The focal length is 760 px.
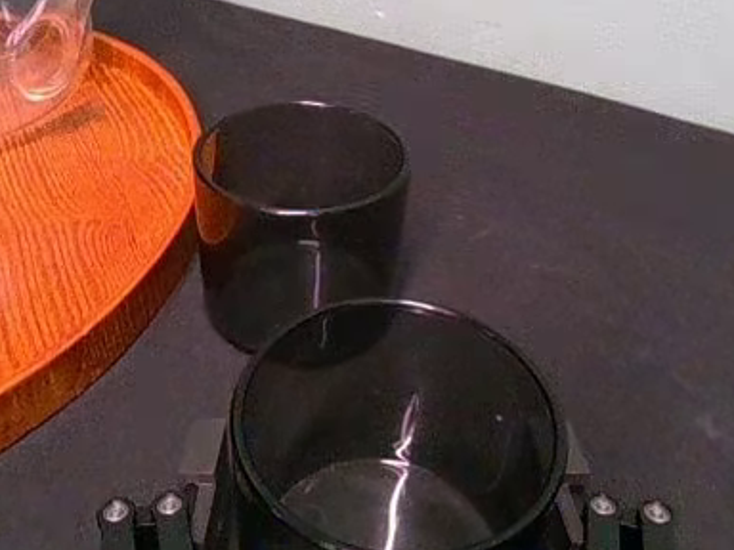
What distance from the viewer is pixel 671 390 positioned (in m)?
0.24

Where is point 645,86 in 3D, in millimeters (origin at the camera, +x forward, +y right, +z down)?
(395, 148, -100)

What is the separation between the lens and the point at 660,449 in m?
0.22

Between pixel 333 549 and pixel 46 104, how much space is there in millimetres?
240

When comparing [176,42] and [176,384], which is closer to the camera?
[176,384]

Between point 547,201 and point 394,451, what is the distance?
16.1 centimetres

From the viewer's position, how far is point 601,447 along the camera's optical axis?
0.22 metres

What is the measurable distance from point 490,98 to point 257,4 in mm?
184

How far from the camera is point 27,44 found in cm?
28.7

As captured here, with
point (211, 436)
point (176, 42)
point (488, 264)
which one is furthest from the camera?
point (176, 42)

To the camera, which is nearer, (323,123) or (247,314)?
(247,314)

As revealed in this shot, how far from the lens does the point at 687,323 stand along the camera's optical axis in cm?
26.4

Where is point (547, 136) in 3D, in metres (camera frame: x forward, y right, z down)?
(0.364, 0.088, -0.068)

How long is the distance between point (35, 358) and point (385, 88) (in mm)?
246

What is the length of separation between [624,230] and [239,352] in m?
0.16

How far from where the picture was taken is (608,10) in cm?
38.3

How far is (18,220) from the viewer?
0.926 feet

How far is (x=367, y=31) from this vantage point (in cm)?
45.3

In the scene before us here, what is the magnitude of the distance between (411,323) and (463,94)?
239mm

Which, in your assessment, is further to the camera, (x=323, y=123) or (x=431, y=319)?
(x=323, y=123)

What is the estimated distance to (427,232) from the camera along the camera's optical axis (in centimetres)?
29.6

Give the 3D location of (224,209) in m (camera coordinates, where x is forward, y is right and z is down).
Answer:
(0.209, -0.040, -0.019)

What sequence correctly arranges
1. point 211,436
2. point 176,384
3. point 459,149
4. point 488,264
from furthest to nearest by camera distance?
1. point 459,149
2. point 488,264
3. point 176,384
4. point 211,436
